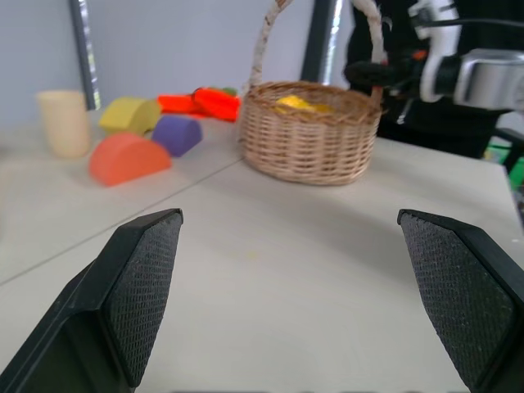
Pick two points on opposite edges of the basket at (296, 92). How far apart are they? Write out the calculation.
True size ≈ 19.7 cm
Endpoints: (249, 81), (381, 112)
Size in the image = √((381 − 249)² + (112 − 81)²) = 136 px
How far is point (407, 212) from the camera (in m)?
0.10
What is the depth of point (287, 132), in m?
0.43
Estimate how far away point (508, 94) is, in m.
0.33
